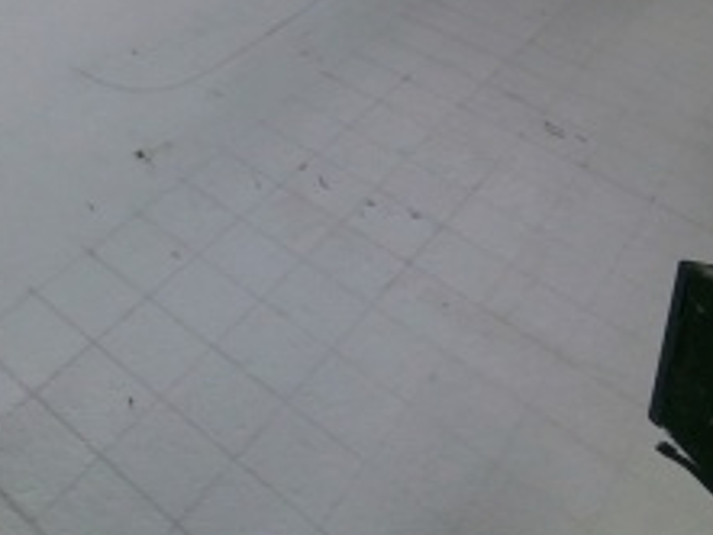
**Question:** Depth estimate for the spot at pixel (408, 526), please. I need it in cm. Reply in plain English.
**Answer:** Estimated at 15.9 cm.

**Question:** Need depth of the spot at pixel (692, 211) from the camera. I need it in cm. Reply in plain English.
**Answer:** 24.6 cm from the camera.

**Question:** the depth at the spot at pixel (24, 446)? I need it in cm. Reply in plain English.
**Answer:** I'd say 15.1 cm.

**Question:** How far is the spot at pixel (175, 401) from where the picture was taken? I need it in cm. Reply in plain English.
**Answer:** Roughly 16.6 cm from the viewpoint.

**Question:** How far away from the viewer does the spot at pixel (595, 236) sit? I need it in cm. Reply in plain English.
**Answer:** Somewhere near 23.0 cm.

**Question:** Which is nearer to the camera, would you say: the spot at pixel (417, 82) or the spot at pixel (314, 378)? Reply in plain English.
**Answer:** The nearer one is the spot at pixel (314, 378).

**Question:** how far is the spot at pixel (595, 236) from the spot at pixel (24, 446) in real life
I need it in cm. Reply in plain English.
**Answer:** About 17.5 cm.

